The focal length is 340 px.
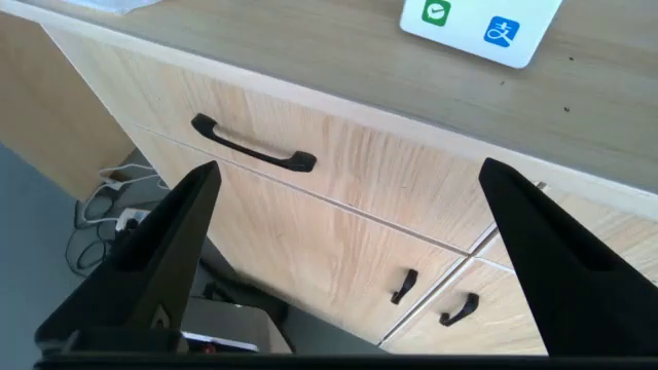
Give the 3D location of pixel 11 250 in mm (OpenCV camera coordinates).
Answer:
(-1068, 227, 1119)

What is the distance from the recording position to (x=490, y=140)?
0.672ft

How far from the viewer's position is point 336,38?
0.825 ft

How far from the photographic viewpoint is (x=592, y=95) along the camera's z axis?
215 mm

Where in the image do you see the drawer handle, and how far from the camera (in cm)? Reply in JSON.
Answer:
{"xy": [252, 149], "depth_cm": 33.2}

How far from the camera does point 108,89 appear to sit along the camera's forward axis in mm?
347

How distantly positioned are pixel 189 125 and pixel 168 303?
0.294 meters

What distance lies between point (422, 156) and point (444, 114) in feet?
0.122

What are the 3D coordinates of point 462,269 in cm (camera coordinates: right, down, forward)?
(14.3, 9.3, 35.8)

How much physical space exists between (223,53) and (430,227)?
23.0 cm

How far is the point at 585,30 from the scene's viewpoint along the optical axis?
0.251 metres

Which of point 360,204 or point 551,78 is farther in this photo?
point 360,204

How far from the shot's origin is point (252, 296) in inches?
41.12

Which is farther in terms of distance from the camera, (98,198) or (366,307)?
(98,198)

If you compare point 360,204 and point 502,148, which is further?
point 360,204

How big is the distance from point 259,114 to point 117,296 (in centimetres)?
22.4

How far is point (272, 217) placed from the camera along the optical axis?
44.7cm

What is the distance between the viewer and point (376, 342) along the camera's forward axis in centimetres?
89.8
